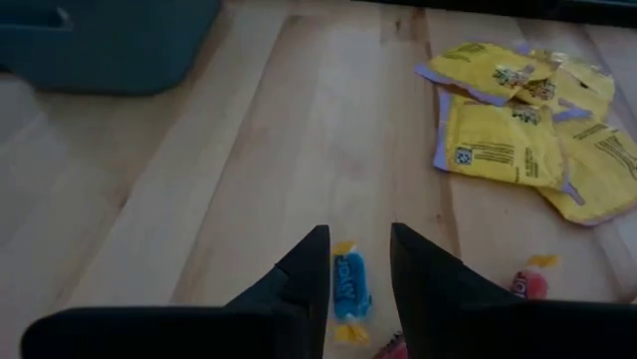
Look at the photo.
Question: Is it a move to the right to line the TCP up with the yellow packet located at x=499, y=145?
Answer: yes

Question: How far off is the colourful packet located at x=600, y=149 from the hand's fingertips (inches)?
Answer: 7.7 in

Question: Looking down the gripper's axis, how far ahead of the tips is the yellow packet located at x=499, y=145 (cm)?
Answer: 10.2 cm

